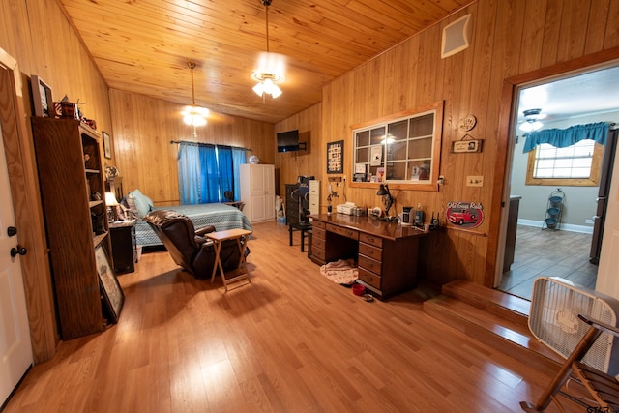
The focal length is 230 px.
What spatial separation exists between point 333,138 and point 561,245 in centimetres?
430

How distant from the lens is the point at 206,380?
1.55 m

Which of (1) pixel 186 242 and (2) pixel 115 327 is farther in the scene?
(1) pixel 186 242

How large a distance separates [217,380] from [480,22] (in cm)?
373

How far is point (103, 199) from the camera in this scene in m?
2.48

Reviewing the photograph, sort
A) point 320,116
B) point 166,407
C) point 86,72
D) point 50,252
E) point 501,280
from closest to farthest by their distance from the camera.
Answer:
point 166,407
point 50,252
point 501,280
point 86,72
point 320,116

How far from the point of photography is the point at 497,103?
85.4 inches

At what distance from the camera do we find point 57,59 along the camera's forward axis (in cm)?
226

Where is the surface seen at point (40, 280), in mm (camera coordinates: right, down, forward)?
(-1861, 514, 1618)

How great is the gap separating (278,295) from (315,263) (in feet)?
3.48

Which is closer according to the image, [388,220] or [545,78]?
[545,78]

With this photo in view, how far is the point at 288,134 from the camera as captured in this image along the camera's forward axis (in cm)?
609

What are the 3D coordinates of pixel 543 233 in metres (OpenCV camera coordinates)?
(4.90, 0.57, 4.92)

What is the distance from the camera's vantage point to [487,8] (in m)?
2.17

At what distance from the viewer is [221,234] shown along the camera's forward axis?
112 inches

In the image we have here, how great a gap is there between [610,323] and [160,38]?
465cm

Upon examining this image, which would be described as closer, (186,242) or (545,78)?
(545,78)

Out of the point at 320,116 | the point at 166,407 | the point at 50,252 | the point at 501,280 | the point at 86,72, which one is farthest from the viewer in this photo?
the point at 320,116

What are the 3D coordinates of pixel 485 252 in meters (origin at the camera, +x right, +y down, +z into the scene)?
(1.75, 0.46, 2.34)

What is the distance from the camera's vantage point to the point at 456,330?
207 cm

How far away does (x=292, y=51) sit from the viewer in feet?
10.4

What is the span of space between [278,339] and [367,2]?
126 inches

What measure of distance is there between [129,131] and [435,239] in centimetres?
616
